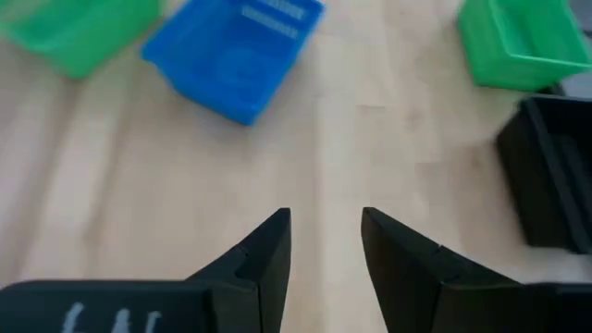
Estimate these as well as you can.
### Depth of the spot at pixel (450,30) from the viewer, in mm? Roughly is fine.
409

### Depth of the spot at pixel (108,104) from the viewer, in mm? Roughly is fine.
279

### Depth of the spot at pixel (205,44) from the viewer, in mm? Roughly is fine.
323

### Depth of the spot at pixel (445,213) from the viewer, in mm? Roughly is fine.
300

